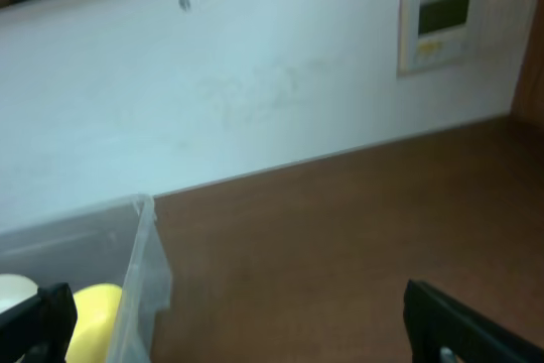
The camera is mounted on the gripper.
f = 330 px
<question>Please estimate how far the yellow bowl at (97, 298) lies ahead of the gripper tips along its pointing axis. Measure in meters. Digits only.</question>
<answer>0.233</answer>
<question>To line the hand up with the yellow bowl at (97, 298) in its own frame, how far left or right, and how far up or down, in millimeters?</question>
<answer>left by 168 and down by 230</answer>
